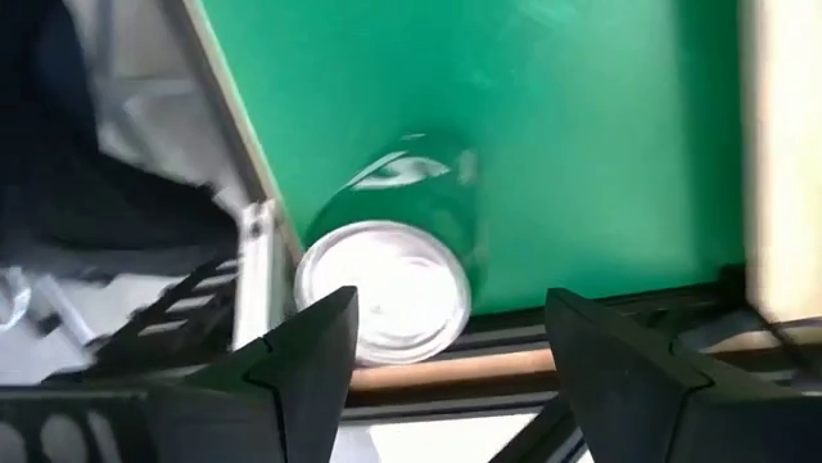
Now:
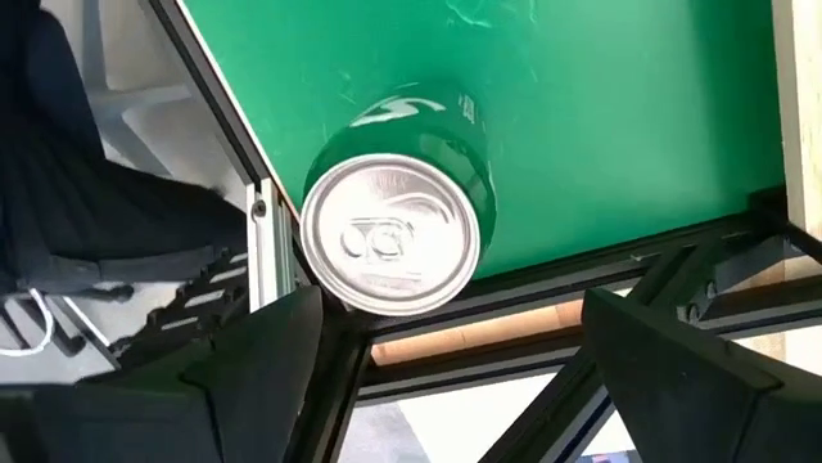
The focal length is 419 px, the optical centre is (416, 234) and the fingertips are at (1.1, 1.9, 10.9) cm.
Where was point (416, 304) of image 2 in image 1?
[406, 354]
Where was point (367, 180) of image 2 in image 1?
[370, 242]
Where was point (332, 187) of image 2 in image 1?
[332, 244]
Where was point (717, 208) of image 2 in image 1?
[690, 276]
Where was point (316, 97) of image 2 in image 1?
[328, 131]
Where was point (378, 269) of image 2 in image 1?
[370, 321]
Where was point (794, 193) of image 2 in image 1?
[751, 272]
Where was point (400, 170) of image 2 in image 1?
[401, 236]
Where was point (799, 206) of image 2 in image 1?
[755, 286]
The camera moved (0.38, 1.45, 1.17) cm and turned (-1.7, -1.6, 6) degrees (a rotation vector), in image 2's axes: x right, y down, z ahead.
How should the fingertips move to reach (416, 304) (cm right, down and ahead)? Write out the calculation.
Match in image 1: (406, 354)
Lens distortion: small
With the camera's turn undone = (406, 354) rotated by (1.7, 1.6, -6) degrees = (430, 340)
Disparity in y = 340 - 304 = 36 px
Pixels from centre = 340 - 234 = 106 px
Depth = (focal length × move down - pixels from centre × move ahead) / disparity = (419 × 1.45 - 106 × 1.17) / 36 = (607.55 - 124.02) / 36 = 483.53 / 36 = 13.4 cm
Right of the camera = (x - centre x) × depth / focal length = (416 - 416) × 13.4 / 419 = 0.0 cm
Down from the camera = (y - centre y) × depth / focal length = (304 - 234) × 13.4 / 419 = 2.2 cm
Offset = (right, down, depth) - fingertips = (0.0, 2.2, 13.4) - (1.1, 1.9, 10.9) = (-1.1, 0.3, 2.5) cm
Between the fingers? no
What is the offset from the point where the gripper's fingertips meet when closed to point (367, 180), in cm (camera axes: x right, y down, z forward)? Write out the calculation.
Match in image 1: (370, 242)
Lens distortion: small
With the camera's turn undone = (370, 242) rotated by (1.7, 1.6, -6) degrees = (382, 234)
Disparity in y = 234 - 180 = 54 px
Pixels from centre = 234 - 234 = 0 px
Depth = (focal length × move down - pixels from centre × move ahead) / disparity = (419 × 1.45 - 0 × 1.17) / 54 = (607.55 - 0) / 54 = 607.55 / 54 = 11.3 cm
Right of the camera = (x - centre x) × depth / focal length = (367 - 416) × 11.3 / 419 = -1.3 cm
Down from the camera = (y - centre y) × depth / focal length = (180 - 234) × 11.3 / 419 = -1.5 cm
Offset = (right, down, depth) - fingertips = (-1.3, -1.5, 11.3) - (1.1, 1.9, 10.9) = (-2.4, -3.4, 0.4) cm
Between the fingers? no
